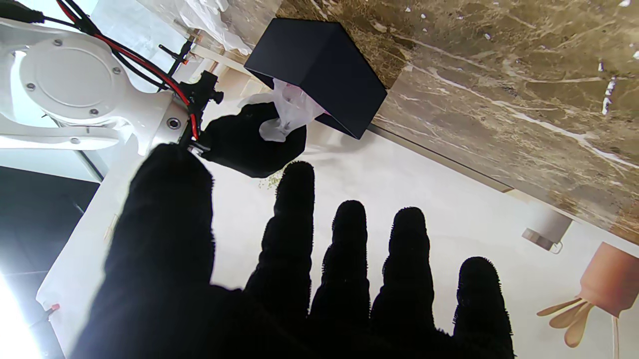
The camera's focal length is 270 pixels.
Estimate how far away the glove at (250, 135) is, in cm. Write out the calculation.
Physical size ≈ 12.1 cm
Edges: (212, 121), (299, 154)
Apparent size = √((299 − 212)² + (154 − 121)²) = 93 px
Distance from the camera = focal length × physical size / apparent size = 270 × 12.1 / 93 = 35.1 cm
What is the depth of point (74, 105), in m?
0.24
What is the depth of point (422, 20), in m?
0.20
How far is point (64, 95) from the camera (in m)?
0.24
